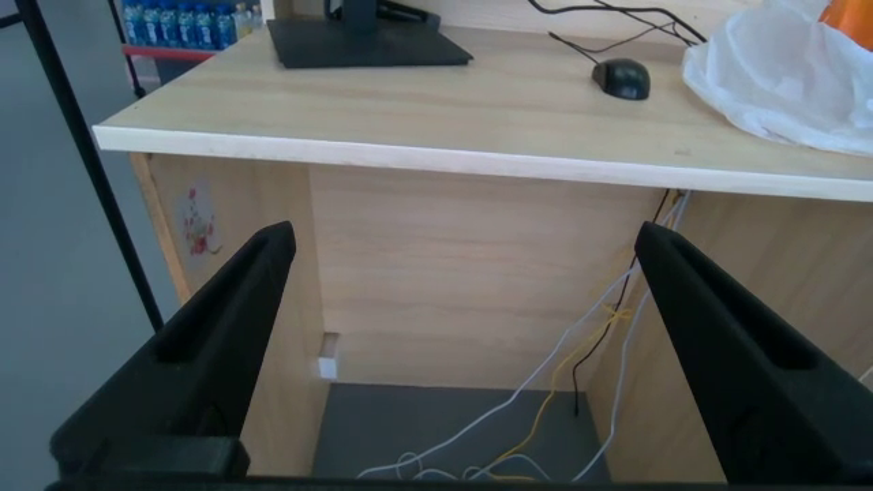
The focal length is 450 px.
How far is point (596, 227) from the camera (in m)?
0.933
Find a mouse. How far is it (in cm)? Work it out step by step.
Location: (619, 74)
Edges: (594, 79), (649, 79)
Apparent span = 649 − 594 = 55 px
Actual span ≈ 6.0 cm
Distance from the camera = focal length × actual span ÷ apparent span = 450 × 6.0 ÷ 55 = 49.1 cm
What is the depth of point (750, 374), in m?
0.083
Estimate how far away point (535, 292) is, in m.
1.051
